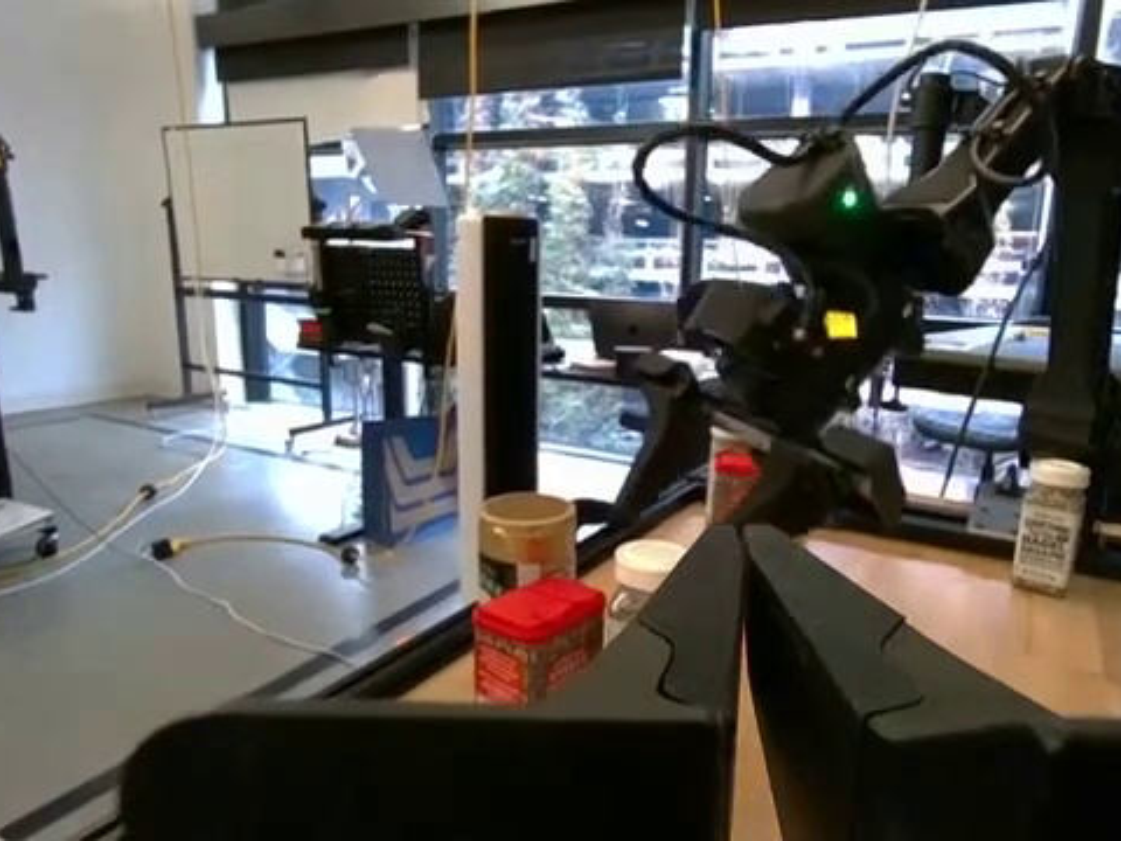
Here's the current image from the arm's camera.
Measured from the camera, is the white-lidded jar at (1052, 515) closer or farther than the white lid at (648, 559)? Farther.
Direction check: does moving the white lid to the white-lidded jar mean going left or right in the image? Right.
